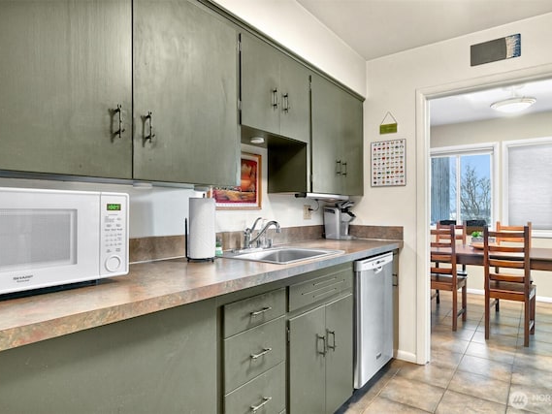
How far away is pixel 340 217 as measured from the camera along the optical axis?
3.04m

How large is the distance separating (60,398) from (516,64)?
3.01 meters

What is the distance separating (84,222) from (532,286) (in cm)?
375

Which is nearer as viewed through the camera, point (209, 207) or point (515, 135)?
point (209, 207)

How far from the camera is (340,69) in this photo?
106 inches

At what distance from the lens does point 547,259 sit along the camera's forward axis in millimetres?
3123

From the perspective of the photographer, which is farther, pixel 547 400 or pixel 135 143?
pixel 547 400

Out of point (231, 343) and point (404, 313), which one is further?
point (404, 313)

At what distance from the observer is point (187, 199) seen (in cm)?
196

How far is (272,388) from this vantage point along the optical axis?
5.01ft

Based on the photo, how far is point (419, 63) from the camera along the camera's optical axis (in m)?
2.77

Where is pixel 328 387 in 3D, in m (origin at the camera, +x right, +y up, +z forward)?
(0.28, -0.98, 1.91)

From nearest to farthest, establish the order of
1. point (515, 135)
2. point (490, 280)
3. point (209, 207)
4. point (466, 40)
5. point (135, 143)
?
point (135, 143)
point (209, 207)
point (466, 40)
point (490, 280)
point (515, 135)

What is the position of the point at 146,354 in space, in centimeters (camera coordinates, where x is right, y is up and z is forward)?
(-39, -44, 108)

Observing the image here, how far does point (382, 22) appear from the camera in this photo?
2.43 meters

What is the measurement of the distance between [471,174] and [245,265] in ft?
15.4

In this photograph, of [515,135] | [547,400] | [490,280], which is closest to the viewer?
[547,400]

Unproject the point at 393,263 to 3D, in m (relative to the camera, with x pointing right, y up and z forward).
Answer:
(0.92, -0.44, 2.74)

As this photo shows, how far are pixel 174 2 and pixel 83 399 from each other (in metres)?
1.46

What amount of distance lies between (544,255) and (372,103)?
220 centimetres

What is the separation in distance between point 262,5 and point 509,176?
439 centimetres

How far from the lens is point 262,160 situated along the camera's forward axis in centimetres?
252

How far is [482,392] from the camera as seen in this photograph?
2.26 meters
